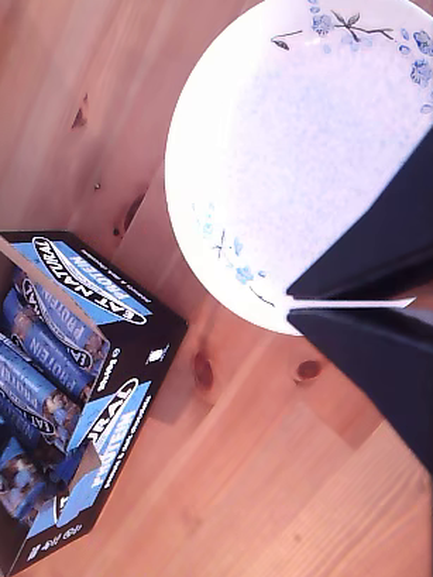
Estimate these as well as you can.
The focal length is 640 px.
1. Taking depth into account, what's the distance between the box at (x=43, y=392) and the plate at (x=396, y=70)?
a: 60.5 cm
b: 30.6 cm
b: 30.6 cm
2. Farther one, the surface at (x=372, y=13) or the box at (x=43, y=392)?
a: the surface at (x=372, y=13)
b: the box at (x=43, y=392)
b: the box at (x=43, y=392)
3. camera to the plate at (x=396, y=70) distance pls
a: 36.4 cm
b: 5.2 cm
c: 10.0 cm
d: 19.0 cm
a: 36.4 cm
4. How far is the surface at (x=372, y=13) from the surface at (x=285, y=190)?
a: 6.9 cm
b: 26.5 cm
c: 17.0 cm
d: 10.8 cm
d: 10.8 cm
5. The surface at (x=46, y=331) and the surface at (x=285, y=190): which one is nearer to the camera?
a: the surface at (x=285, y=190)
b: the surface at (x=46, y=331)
a: the surface at (x=285, y=190)
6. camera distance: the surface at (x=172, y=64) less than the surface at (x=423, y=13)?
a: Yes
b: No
b: No
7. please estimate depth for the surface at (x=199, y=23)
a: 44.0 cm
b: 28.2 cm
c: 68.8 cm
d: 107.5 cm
a: 44.0 cm
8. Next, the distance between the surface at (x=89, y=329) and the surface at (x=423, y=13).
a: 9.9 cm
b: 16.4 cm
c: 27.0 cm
c: 27.0 cm
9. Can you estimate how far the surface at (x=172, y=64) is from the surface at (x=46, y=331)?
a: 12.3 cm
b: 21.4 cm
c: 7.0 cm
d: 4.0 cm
b: 21.4 cm
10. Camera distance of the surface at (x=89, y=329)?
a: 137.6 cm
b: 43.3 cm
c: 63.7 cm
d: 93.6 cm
b: 43.3 cm
